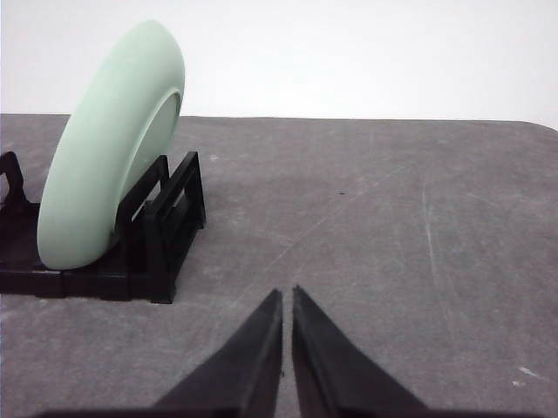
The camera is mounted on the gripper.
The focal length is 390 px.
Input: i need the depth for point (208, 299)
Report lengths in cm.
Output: That's 30.7 cm.
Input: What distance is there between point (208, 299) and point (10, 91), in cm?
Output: Just about 64.6 cm.
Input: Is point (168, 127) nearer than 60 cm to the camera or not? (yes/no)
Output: Yes.
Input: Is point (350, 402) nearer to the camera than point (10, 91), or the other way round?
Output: It's point (350, 402).
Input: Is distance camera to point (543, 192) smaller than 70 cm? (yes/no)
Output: Yes.
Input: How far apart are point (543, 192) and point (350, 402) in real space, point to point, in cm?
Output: I get 49.9 cm.
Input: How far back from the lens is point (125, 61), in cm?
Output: It's roughly 23.0 cm from the lens.
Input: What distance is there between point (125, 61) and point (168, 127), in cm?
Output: Around 9.5 cm, point to point.
